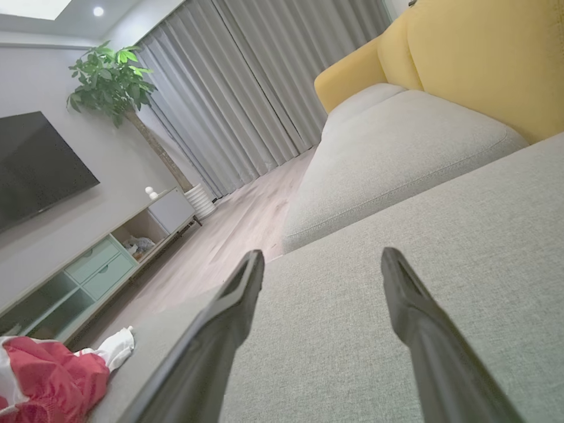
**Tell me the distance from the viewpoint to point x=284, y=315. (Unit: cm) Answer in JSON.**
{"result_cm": 32.0}

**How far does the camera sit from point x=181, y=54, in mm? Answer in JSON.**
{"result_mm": 3709}

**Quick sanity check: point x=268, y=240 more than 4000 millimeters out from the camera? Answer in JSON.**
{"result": false}

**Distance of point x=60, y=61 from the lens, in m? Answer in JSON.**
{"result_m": 3.194}

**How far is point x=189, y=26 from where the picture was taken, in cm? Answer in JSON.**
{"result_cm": 356.2}

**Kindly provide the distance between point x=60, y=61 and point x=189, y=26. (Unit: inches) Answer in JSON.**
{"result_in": 53.6}

